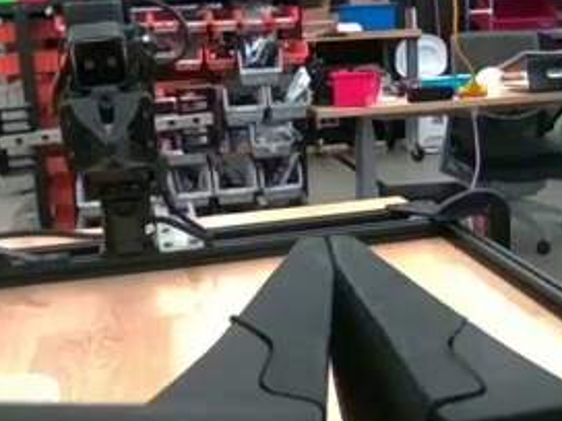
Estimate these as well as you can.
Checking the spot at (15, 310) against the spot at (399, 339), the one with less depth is the spot at (399, 339).
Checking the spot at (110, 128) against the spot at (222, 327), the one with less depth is the spot at (110, 128).
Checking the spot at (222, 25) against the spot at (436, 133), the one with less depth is the spot at (222, 25).
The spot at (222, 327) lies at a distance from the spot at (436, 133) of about 332.9 cm.
